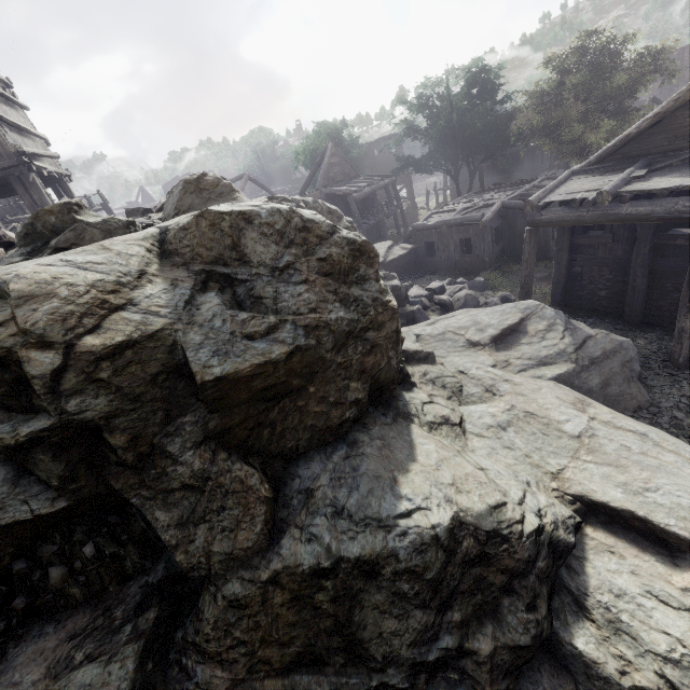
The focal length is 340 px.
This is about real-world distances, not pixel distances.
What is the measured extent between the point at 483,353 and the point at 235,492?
25.3 feet

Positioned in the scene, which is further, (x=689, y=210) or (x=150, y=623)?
(x=689, y=210)

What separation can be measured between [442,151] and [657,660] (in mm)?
36896

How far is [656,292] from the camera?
11.1 meters

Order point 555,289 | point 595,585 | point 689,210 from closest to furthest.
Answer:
point 595,585 → point 689,210 → point 555,289

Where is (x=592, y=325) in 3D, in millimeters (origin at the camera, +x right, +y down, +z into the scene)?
(8763, -706, 12219)

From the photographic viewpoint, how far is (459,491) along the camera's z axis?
4340 mm

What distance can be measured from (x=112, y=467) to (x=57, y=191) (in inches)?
603

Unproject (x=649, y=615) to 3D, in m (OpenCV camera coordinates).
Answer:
(3.47, 3.08, 3.93)

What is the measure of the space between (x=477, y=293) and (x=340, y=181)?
19.1 metres

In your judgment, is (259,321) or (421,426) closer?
(259,321)

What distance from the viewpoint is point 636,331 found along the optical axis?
1134 centimetres

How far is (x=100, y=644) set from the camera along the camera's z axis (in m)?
3.43

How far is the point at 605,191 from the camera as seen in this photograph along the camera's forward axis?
952 cm

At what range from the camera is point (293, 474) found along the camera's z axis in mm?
4504

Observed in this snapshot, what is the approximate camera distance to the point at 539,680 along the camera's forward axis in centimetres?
391

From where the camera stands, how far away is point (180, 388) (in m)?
3.70

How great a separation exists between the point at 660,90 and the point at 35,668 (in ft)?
264

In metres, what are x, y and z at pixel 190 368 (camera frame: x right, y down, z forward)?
(-1.60, 0.24, 3.57)

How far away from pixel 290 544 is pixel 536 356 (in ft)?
26.7

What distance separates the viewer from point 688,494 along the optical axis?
15.7ft

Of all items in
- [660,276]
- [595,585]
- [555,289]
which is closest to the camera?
[595,585]

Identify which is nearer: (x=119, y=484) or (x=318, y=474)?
(x=119, y=484)
